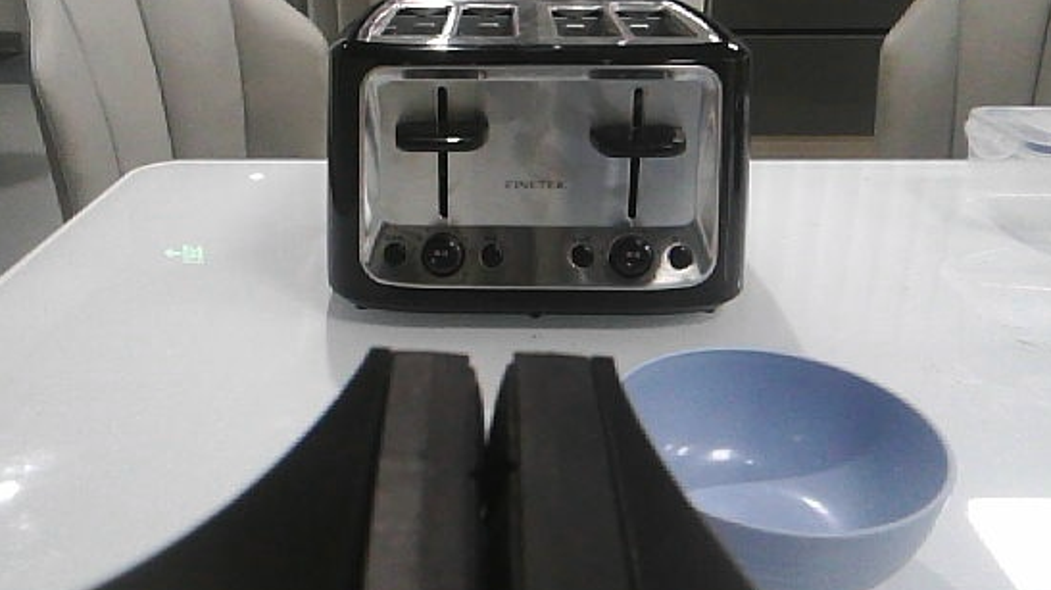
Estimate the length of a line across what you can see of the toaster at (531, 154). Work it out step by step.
Actual span ≈ 25.3 cm
Edge pixels: (327, 153), (748, 157)
Span in pixels = sqrt((748 - 327)^2 + (157 - 153)^2) = 421 px
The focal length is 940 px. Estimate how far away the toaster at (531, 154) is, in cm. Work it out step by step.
Distance = focal length * actual span / span in pixels = 940 * 25.3 / 421 = 56.5 cm
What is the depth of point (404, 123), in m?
0.557
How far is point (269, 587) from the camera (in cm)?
7.0
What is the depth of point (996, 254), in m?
0.709
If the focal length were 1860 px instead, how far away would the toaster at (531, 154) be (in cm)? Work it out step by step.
Distance = focal length * actual span / span in pixels = 1860 * 25.3 / 421 = 111.8 cm
